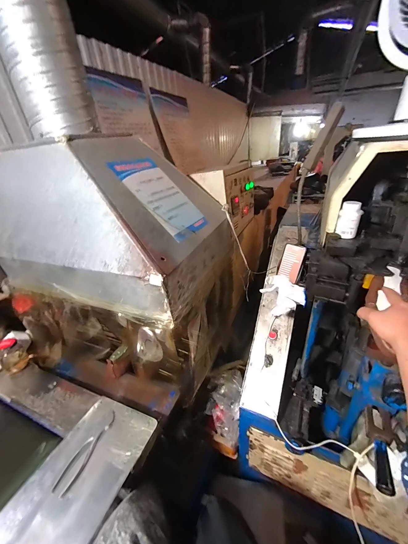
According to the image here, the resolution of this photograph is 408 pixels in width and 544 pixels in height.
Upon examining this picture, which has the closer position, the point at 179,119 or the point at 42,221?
the point at 42,221

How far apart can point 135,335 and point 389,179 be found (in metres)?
0.858

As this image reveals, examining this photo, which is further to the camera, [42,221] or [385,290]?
[42,221]

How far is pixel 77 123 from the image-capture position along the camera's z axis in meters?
0.702

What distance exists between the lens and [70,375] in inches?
37.24

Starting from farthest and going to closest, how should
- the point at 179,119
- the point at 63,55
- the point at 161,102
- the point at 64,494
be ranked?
1. the point at 179,119
2. the point at 161,102
3. the point at 63,55
4. the point at 64,494

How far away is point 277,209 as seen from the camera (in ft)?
7.646

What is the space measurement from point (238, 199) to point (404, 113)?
1.882 ft

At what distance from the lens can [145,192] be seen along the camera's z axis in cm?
66.1

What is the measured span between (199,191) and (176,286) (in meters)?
0.437

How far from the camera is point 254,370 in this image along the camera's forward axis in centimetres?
82.2

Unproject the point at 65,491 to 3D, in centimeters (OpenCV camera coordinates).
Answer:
(-32.9, 52.0, 53.7)

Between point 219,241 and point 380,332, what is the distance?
1.759 ft

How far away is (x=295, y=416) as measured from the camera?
2.563 ft

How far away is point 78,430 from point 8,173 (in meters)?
0.809

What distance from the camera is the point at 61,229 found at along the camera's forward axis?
2.150 feet

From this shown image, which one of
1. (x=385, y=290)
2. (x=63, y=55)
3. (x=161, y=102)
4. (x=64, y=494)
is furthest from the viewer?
(x=161, y=102)

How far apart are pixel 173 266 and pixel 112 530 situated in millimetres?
546

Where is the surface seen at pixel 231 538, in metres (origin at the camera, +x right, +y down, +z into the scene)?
(0.053, 0.524, 0.444)

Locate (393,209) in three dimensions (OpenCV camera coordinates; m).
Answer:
(0.445, -0.147, 0.530)

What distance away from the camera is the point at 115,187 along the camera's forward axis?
0.595 meters

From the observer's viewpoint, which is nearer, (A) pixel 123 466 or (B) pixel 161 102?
(A) pixel 123 466

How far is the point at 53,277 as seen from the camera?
0.806 m
